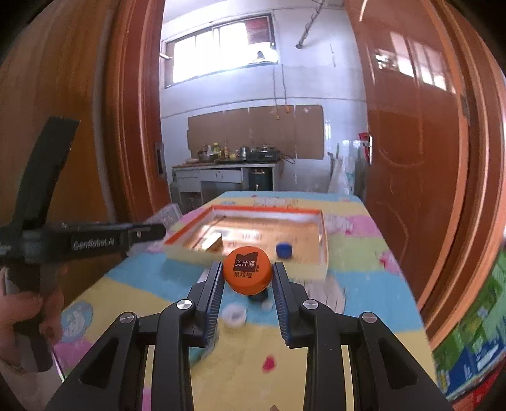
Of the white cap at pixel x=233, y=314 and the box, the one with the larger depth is the box.
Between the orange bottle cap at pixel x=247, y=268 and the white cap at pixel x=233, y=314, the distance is 5.6 inches.
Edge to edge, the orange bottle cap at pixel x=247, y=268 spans 1.2 inches.
